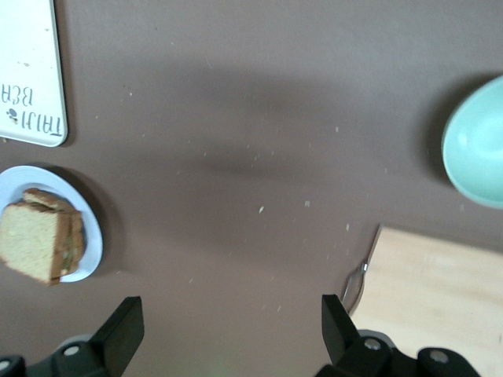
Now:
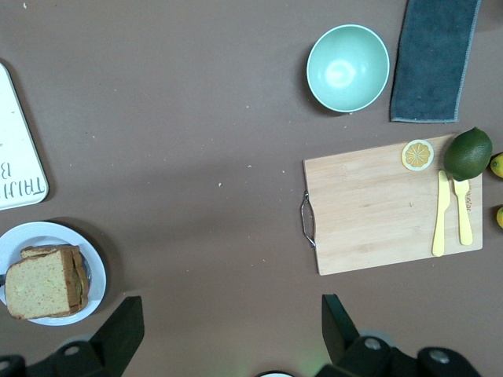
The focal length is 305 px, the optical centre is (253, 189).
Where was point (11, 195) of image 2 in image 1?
[28, 126]
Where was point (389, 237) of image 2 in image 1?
hidden
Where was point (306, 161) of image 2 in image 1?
[383, 229]
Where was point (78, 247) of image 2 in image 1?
[80, 213]
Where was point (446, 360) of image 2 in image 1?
on the gripper
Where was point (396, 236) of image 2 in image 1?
hidden
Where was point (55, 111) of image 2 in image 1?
[94, 45]
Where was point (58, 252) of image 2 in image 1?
[55, 214]
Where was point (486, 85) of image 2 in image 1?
out of view
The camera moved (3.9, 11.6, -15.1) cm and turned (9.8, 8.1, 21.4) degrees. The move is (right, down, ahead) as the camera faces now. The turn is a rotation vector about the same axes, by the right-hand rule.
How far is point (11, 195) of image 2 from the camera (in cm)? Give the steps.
Same point in image 1: (28, 126)
Lens distortion: small
Corrected for the turn = (28, 126) rotated by (-9.8, -8.1, -21.4) degrees = (-46, 279)
Disparity in y = 279 − 195 = 84 px
Pixels from centre = 279 − 189 = 90 px
Depth = (focal length × move down − pixels from centre × move ahead) ÷ disparity = (305 × 11.6 − 90 × (-15.1)) ÷ 84 = (3538 − (-1359)) ÷ 84 = 4897 ÷ 84 = 58.3 cm
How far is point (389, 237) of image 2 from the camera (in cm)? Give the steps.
Same point in image 1: hidden, so can't triangulate
Estimated depth ≈ 59.3 cm
